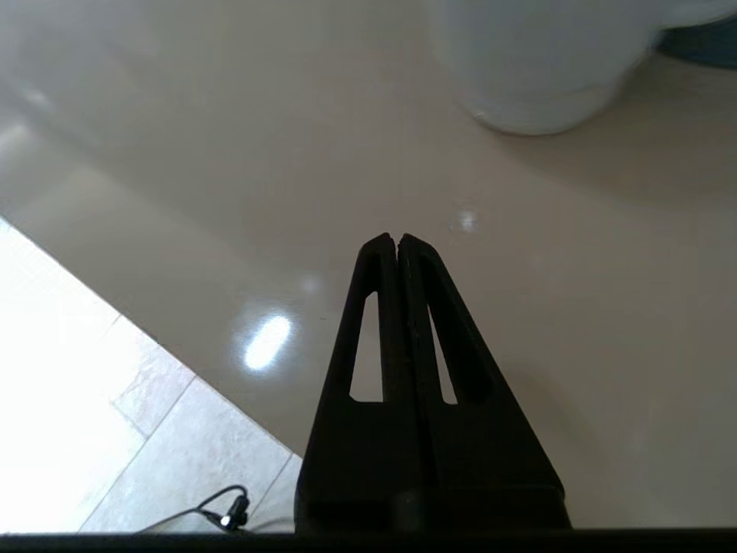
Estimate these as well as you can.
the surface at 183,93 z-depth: 265 mm
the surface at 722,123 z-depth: 181 mm
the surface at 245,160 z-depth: 228 mm
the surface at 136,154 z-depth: 251 mm
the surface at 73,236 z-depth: 233 mm
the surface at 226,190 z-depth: 221 mm
